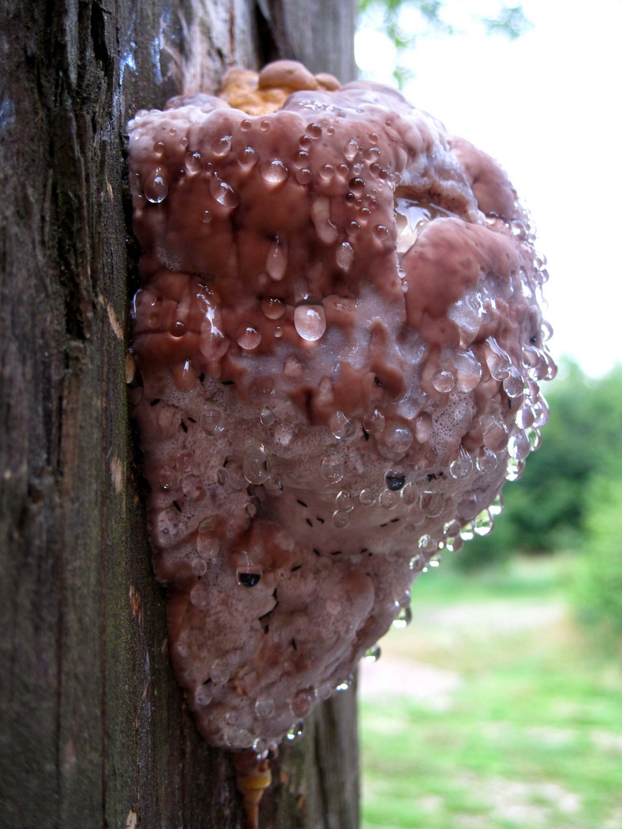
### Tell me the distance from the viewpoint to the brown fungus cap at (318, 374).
8.1in.

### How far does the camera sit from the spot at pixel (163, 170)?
The spot at pixel (163, 170) sits about 8.2in away.

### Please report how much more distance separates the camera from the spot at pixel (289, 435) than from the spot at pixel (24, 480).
Roughly 1.7in farther from the camera.

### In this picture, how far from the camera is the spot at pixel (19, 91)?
I'd estimate 7.0in.

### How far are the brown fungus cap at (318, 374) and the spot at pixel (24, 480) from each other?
It's about 2.5in.

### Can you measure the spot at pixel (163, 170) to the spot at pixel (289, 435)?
Around 2.3in.

